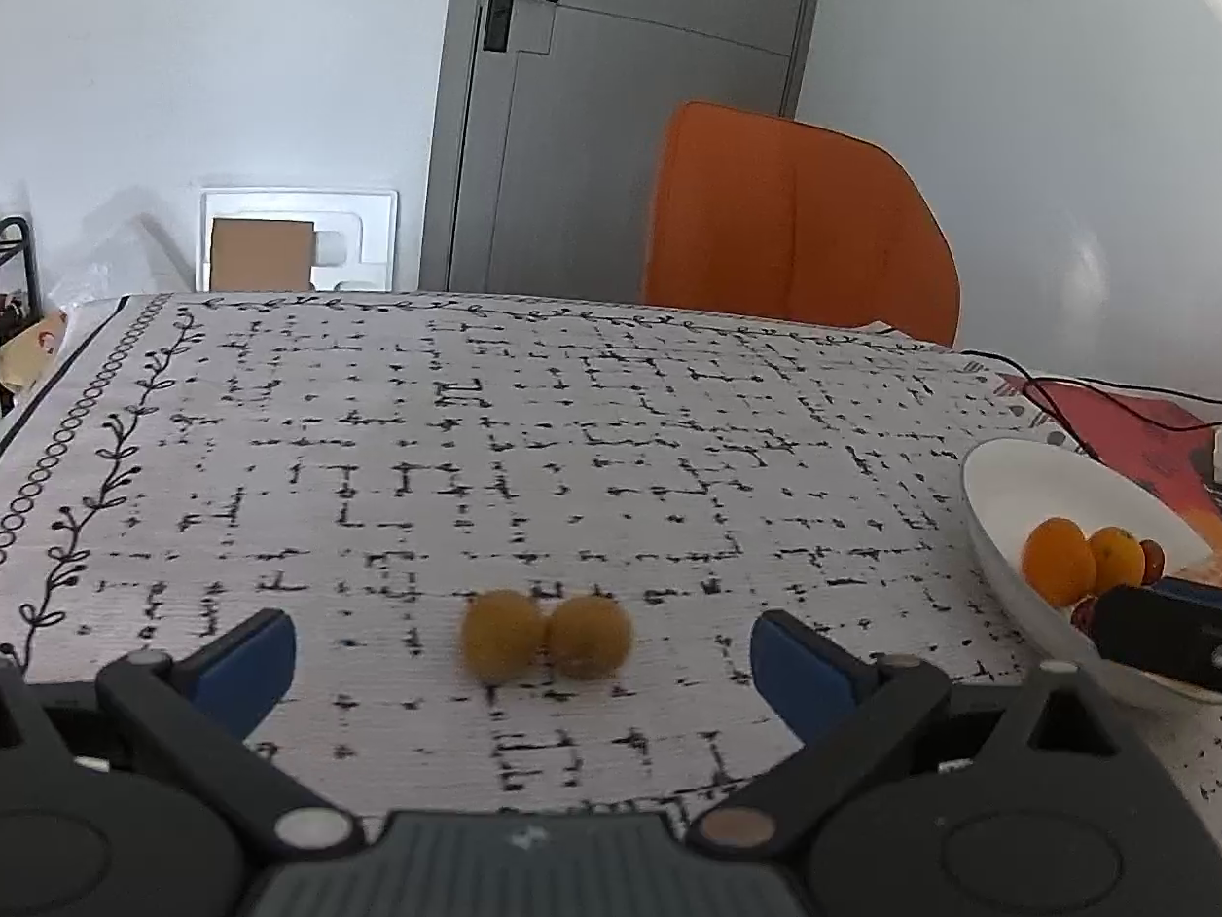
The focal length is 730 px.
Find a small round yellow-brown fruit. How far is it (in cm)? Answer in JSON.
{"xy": [585, 636], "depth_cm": 21.8}
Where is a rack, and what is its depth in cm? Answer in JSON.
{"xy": [12, 232], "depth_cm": 137.8}
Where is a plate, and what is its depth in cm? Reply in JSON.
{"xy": [1018, 486], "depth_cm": 33.1}
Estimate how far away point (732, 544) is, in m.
0.29
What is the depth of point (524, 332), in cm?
45.8
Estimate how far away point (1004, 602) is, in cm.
25.5
